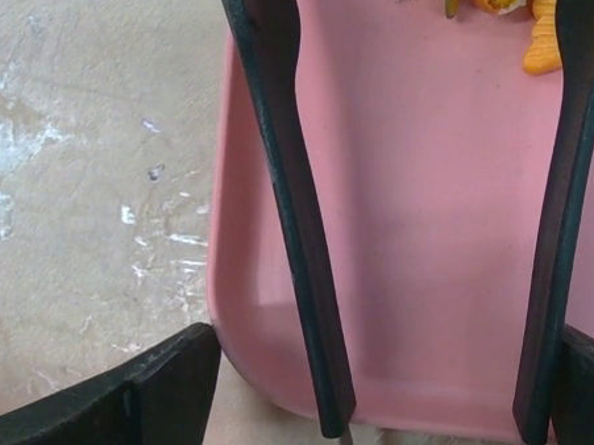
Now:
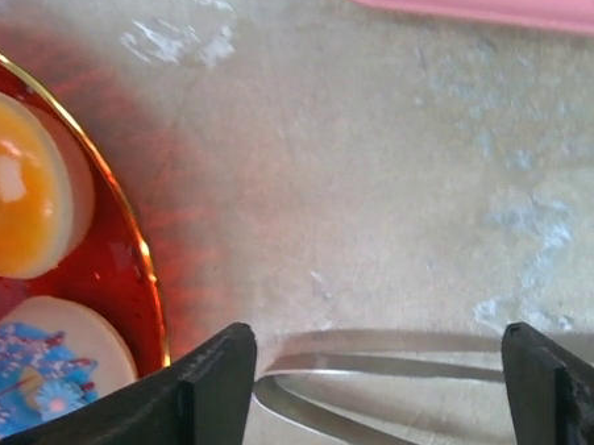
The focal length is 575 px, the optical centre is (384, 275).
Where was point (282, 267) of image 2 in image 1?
out of view
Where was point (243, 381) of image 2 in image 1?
on the gripper
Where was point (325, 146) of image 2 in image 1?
out of view
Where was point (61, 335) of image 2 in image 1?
out of view
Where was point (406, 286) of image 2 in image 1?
out of view
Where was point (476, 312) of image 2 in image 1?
out of view
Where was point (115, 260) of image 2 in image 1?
out of view
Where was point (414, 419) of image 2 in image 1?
out of view
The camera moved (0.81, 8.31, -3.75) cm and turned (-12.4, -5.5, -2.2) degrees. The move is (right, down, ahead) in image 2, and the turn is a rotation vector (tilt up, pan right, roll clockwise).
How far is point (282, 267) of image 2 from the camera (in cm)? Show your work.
Same point in image 1: out of view, so can't triangulate
Depth ~ 23.4 cm
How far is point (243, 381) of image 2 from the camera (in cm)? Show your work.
Same point in image 1: it moves with the camera, so can't triangulate
Depth ~ 13.5 cm
